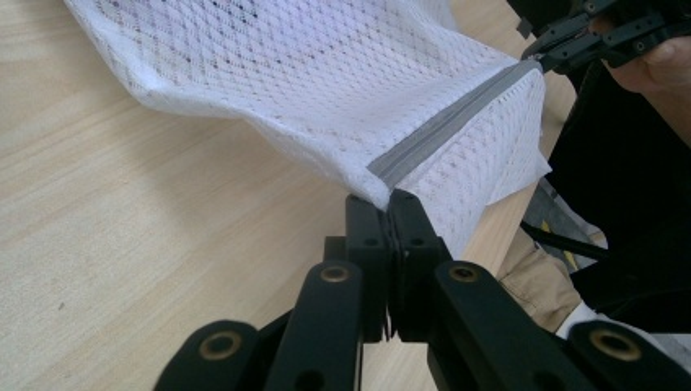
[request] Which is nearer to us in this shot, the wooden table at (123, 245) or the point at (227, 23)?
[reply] the wooden table at (123, 245)
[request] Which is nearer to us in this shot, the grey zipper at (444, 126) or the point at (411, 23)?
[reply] the grey zipper at (444, 126)
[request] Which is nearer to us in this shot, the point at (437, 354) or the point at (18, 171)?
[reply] the point at (437, 354)
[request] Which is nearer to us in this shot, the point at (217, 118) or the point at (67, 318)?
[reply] the point at (67, 318)
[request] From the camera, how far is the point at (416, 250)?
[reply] 7.7 centimetres
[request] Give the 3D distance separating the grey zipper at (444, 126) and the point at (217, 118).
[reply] 11.7 centimetres
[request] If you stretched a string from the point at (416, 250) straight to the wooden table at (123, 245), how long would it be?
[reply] 12.5 centimetres
